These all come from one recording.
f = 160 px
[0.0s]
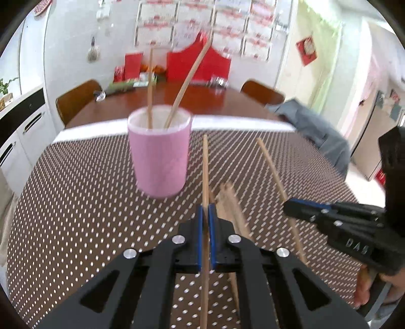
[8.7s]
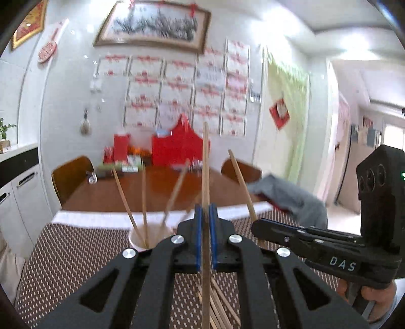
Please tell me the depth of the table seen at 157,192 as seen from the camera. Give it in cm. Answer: 67.5 cm.
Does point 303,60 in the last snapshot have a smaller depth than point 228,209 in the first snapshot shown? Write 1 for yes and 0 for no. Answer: 0
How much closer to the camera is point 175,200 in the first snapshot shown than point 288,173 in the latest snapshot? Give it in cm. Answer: 185.9 cm.
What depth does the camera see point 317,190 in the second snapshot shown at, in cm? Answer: 190.2 cm.
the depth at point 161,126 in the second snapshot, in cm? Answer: 120.3 cm.
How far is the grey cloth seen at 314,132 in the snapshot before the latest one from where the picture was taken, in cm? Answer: 54.1 cm.
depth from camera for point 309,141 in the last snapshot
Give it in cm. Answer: 203.6 cm.
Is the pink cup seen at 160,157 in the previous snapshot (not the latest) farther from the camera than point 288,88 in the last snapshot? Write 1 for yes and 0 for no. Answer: 0
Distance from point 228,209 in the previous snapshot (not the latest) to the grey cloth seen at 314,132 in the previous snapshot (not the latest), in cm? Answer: 58.1 cm.
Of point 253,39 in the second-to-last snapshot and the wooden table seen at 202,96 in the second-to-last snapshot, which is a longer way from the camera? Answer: Point 253,39 in the second-to-last snapshot.
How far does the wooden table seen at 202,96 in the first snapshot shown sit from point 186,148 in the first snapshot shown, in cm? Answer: 56.1 cm.
